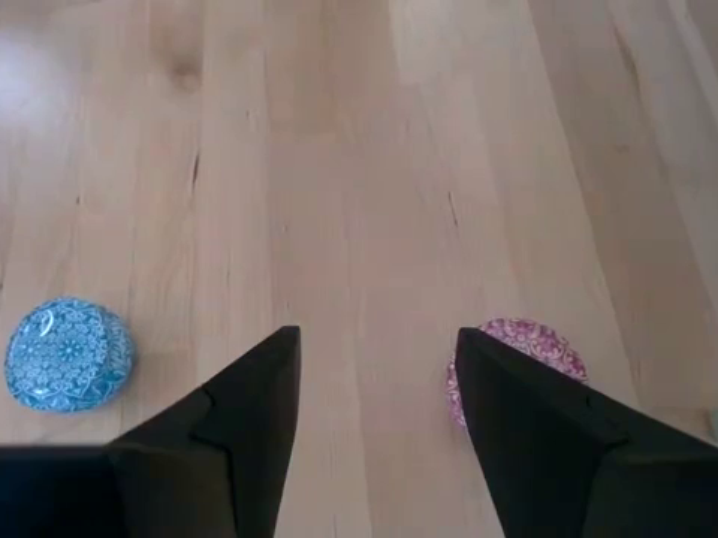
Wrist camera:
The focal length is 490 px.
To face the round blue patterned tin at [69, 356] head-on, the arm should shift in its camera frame down.
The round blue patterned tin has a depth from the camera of ten inches.
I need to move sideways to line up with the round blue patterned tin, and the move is six inches to the left.
